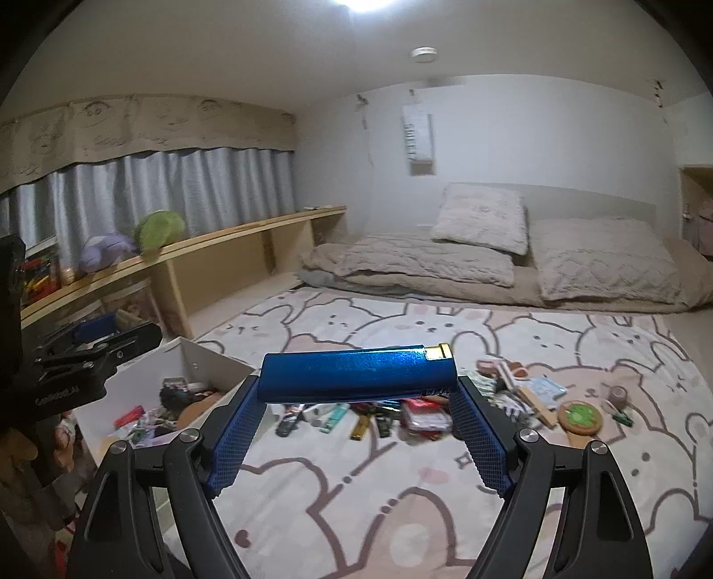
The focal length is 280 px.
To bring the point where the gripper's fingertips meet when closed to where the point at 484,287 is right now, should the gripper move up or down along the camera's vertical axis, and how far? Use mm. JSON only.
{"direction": "up", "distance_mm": 101}

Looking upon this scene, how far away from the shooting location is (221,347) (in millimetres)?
693

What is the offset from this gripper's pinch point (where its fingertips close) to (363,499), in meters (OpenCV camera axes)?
(0.005, 0.219, 0.170)

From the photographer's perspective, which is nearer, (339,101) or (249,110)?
(249,110)

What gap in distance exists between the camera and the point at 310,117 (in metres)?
1.297

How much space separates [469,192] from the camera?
1024 mm

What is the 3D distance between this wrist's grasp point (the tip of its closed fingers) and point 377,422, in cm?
35.3

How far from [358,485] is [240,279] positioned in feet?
3.450

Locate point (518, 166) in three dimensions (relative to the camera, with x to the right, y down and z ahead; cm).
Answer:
(72.3, -63.3, 97.8)

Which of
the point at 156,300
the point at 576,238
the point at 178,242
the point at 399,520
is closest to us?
the point at 399,520

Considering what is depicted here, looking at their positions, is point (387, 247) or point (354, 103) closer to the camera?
point (387, 247)

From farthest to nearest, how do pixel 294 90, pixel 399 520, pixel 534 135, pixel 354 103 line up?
pixel 354 103, pixel 294 90, pixel 534 135, pixel 399 520

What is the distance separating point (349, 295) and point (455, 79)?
3.777 ft

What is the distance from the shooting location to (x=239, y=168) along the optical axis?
1117 mm

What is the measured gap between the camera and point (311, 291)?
1081 millimetres

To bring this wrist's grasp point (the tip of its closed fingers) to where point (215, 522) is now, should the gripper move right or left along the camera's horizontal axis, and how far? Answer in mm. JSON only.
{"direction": "left", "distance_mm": 35}

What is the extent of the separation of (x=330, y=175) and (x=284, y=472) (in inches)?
56.64

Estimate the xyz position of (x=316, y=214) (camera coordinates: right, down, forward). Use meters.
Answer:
(-0.195, -0.424, 1.207)

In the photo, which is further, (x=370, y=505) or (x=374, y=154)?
(x=374, y=154)

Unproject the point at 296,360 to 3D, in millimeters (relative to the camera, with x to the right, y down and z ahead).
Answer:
(-26, 22, 109)

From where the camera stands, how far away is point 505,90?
0.836 metres

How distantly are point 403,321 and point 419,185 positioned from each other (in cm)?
78.2

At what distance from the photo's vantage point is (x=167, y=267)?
2.004 ft

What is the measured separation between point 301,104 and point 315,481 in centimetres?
164.6

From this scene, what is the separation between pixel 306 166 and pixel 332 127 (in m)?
0.281

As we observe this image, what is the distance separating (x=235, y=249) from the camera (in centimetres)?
111.0

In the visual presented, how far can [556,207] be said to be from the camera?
3.143 ft
